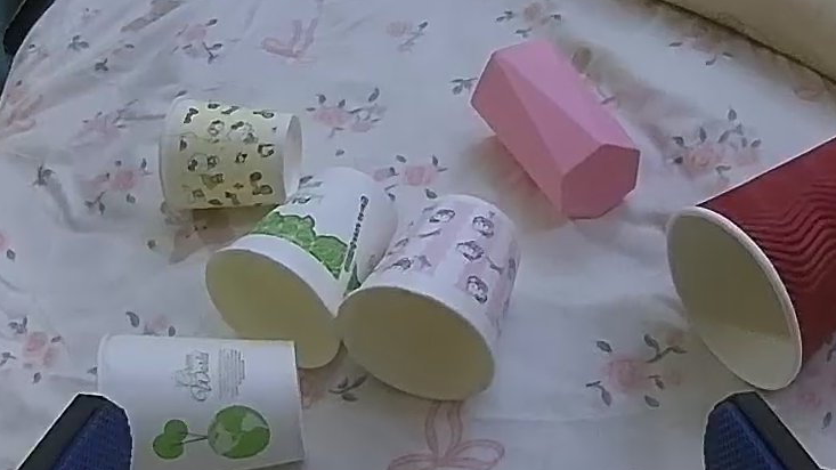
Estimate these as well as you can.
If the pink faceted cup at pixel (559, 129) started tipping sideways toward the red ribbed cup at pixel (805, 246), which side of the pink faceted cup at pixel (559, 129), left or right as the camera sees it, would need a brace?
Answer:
Right
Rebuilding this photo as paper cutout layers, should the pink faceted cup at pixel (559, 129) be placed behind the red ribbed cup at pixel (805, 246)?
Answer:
Yes
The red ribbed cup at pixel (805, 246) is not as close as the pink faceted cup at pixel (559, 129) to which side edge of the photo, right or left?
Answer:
Left
